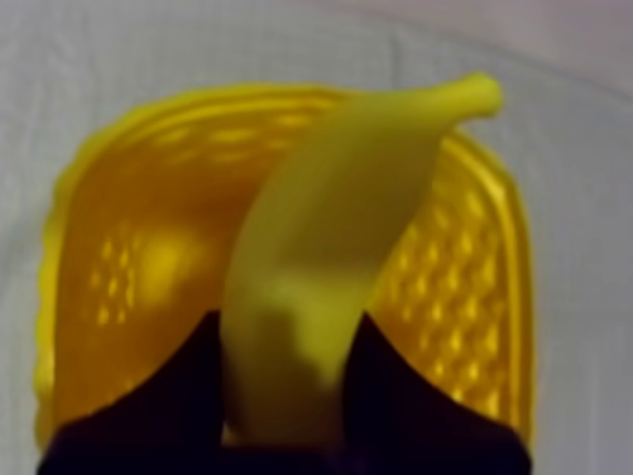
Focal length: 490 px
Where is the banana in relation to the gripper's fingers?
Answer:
Between the gripper's fingers
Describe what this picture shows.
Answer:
A blurry close-up looks down on a yellow banana over a yellow basket on a pale surface, with dark gripper fingers at the bottom edge.
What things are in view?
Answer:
A banana, a yellow basket, a pale surface and the dark fingers of a gripper.
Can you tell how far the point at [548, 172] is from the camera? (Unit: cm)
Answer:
32.7
